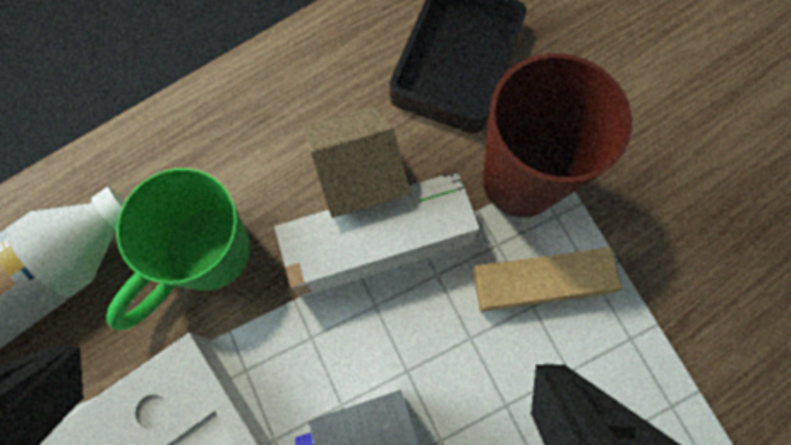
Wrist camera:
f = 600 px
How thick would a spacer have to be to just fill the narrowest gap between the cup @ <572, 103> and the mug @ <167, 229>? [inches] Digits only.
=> 6
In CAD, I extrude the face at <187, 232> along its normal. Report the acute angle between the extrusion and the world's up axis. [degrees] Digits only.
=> 1
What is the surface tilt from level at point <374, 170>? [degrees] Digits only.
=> 39
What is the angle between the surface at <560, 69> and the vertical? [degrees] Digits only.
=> 6
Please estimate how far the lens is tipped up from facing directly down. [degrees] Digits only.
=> 16
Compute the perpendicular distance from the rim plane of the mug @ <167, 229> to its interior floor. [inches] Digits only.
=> 3
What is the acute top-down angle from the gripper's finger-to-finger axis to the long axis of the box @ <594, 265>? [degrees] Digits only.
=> 10
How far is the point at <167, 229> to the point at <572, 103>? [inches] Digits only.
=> 12
